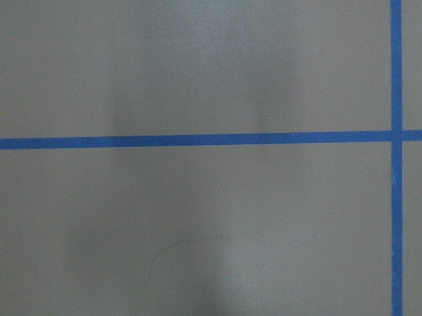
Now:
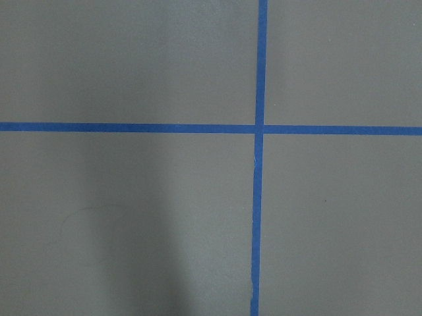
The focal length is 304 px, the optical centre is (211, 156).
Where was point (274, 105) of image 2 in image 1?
[414, 105]
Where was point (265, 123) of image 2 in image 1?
[404, 128]
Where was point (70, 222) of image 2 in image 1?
[162, 260]
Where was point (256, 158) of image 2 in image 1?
[394, 173]
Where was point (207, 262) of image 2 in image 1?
[335, 307]
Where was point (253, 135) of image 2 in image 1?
[389, 143]
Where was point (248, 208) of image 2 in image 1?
[385, 236]
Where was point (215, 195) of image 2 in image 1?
[344, 221]
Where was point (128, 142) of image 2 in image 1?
[233, 157]
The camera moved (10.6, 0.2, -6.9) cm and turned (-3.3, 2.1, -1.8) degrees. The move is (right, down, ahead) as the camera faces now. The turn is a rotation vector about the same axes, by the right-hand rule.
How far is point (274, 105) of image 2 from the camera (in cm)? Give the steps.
In image 1: (414, 105)
Lens distortion: small
Without the rotation = (414, 105) rotated by (3.3, -2.1, 1.8) degrees = (402, 94)
Disparity in x = 402 - 274 = 128 px
Pixels from centre = 402 - 211 = 191 px
Depth = (focal length * move right - pixels from centre * move ahead) / disparity = (304 * 10.6 - 191 * (-6.9)) / 128 = (3222.4 - (-1317.9)) / 128 = 4540.3 / 128 = 35.5 cm
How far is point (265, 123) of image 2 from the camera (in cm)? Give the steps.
In image 1: (404, 128)
Lens distortion: small
Without the rotation = (404, 128) rotated by (3.3, -2.1, 1.8) degrees = (391, 117)
Disparity in x = 391 - 265 = 126 px
Pixels from centre = 391 - 211 = 180 px
Depth = (focal length * move right - pixels from centre * move ahead) / disparity = (304 * 10.6 - 180 * (-6.9)) / 126 = (3222.4 - (-1242)) / 126 = 4464.4 / 126 = 35.4 cm
